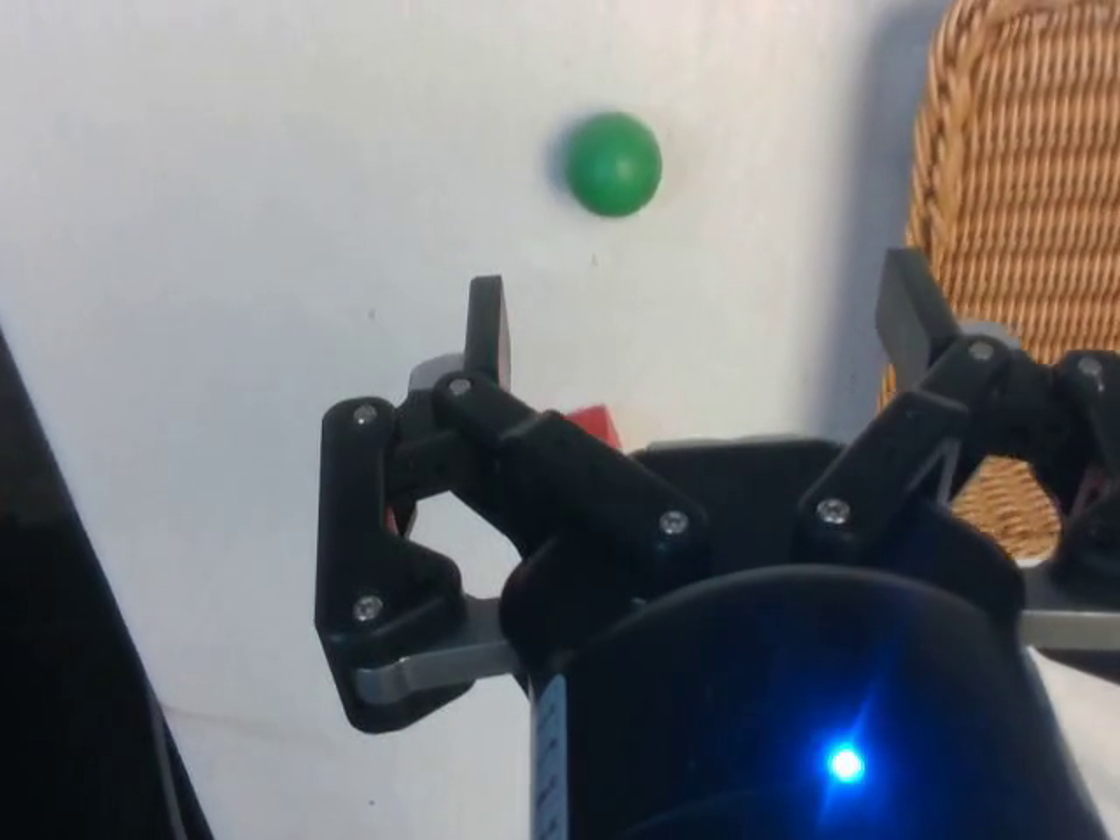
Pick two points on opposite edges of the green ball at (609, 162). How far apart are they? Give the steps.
Actual span ≈ 4.3 cm
Edge pixels: (609, 112), (609, 217)
Span in pixels = 217 − 112 = 105 px
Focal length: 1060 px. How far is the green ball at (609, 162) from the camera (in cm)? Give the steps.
Depth = focal length × actual span ÷ span in pixels = 1060 × 4.3 ÷ 105 = 43.4 cm
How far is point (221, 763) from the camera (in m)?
0.742
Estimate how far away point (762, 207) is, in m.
0.505
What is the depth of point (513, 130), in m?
0.478
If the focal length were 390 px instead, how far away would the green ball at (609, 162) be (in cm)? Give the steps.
Depth = focal length × actual span ÷ span in pixels = 390 × 4.3 ÷ 105 = 16.0 cm
